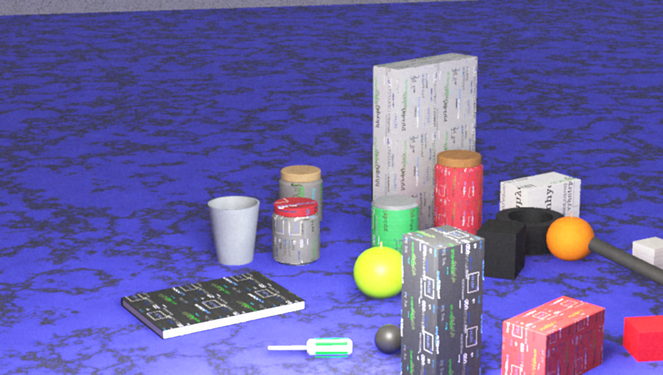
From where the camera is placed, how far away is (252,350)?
160.7 centimetres

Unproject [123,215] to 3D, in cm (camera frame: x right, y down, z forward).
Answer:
(-37.5, 5.0, 221.5)

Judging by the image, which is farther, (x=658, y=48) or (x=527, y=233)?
(x=658, y=48)

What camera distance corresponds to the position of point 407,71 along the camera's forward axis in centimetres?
201.8

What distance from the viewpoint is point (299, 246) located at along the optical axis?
192.3 centimetres

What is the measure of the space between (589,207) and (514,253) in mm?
447

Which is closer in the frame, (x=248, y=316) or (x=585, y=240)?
(x=248, y=316)

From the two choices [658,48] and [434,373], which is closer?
[434,373]

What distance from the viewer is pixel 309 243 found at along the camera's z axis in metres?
1.928

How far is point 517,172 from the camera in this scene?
8.212ft

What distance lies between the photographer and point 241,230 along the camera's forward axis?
6.302ft

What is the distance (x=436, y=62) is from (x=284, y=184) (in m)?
0.336

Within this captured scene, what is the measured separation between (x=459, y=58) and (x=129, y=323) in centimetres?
76.4

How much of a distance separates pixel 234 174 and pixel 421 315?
3.573ft

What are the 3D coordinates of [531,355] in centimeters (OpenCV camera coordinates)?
(24.0, 20.3, 147.5)

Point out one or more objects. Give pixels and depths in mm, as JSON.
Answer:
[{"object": "screwdriver", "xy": [321, 348], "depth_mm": 1573}, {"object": "cup", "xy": [234, 228], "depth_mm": 1916}]

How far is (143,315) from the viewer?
5.565ft

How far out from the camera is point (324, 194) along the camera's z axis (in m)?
2.342
